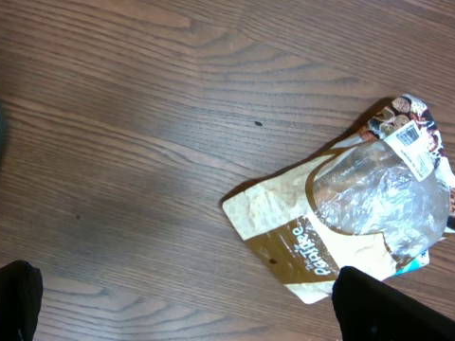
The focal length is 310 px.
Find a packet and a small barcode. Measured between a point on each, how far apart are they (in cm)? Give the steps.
Packet: at (353, 211), depth ~ 28.0 cm
Small barcode: at (408, 135), depth ~ 28.5 cm
Difference across the image ~ 8.9 cm
Depth difference = 28.5 - 28.0 = 0.5 cm
Straight-line distance = sqrt(difference across the image**2 + depth difference**2) = sqrt(8.9**2 + 0.5**2) = 8.9 cm
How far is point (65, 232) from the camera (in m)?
0.307
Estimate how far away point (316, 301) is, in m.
0.337
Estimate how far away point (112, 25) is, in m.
0.296
